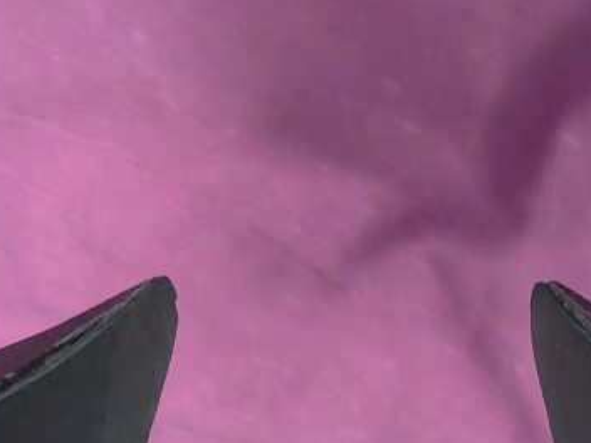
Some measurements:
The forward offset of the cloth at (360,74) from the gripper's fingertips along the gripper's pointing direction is 4.7 centimetres.
